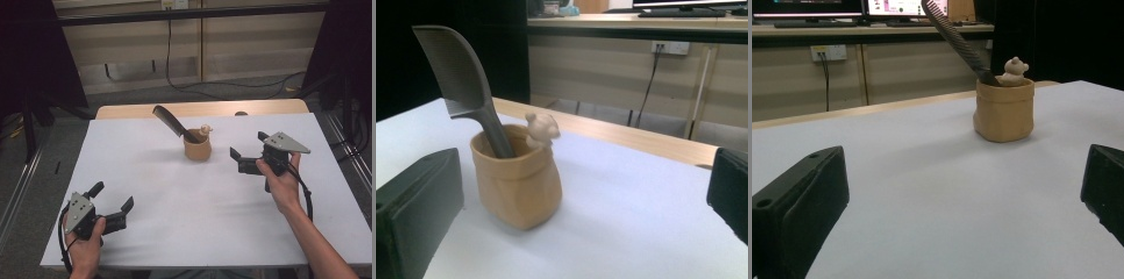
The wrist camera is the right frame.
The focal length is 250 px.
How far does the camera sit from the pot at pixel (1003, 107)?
32.6 centimetres
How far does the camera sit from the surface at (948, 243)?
19.6 centimetres
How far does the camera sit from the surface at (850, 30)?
129.7 centimetres
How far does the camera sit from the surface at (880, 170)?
28.5 centimetres
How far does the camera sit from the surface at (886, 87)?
153.5 centimetres
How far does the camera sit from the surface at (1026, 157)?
31.4 centimetres
